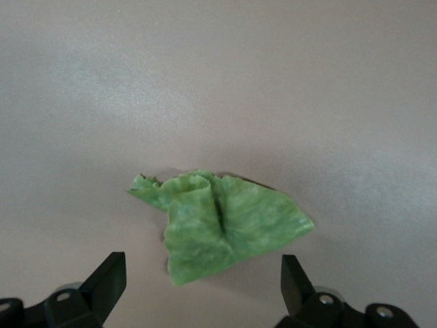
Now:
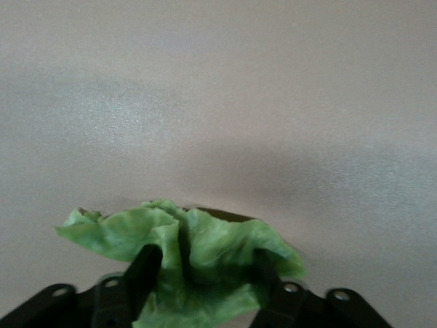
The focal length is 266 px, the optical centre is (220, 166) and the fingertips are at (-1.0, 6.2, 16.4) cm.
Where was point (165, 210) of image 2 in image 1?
[204, 176]
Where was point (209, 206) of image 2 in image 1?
[238, 174]
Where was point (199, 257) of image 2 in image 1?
[233, 209]
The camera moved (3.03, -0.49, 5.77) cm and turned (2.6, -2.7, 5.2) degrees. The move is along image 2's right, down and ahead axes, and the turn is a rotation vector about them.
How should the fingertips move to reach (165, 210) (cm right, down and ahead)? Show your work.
Same point in image 1: (204, 176)
Lens distortion: small
Without the rotation = (204, 176) rotated by (-2.6, 2.7, -5.2) degrees = (218, 189)
Parallax in x = 218 - 165 = 53 px
Pixels from centre = 218 - 220 = -2 px
Depth = (focal length * move right - pixels from centre * move ahead) / parallax = (266 * 3.03 - (-2) * 5.77) / 53 = (805.98 - (-11.54)) / 53 = 817.52 / 53 = 15.4 cm
Right of the camera = (x - centre x) * depth / focal length = (165 - 220) * 15.4 / 266 = -3.2 cm
Down from the camera = (y - centre y) * depth / focal length = (210 - 166) * 15.4 / 266 = 2.5 cm
Offset = (right, down, depth) - fingertips = (-3.2, 2.5, 15.4) - (-1.0, 6.2, 16.4) = (-2.2, -3.7, -1.0) cm
Between the fingers? no
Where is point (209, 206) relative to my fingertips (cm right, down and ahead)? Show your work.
Same point in image 1: (238, 174)
Lens distortion: small
Without the rotation = (238, 174) rotated by (-2.6, 2.7, -5.2) degrees = (252, 184)
Parallax in x = 252 - 209 = 43 px
Pixels from centre = 252 - 220 = 32 px
Depth = (focal length * move right - pixels from centre * move ahead) / parallax = (266 * 3.03 - 32 * 5.77) / 43 = (805.98 - 184.64) / 43 = 621.34 / 43 = 14.4 cm
Right of the camera = (x - centre x) * depth / focal length = (209 - 220) * 14.4 / 266 = -0.6 cm
Down from the camera = (y - centre y) * depth / focal length = (206 - 166) * 14.4 / 266 = 2.2 cm
Offset = (right, down, depth) - fingertips = (-0.6, 2.2, 14.4) - (-1.0, 6.2, 16.4) = (0.4, -4.0, -2.0) cm
Between the fingers? no
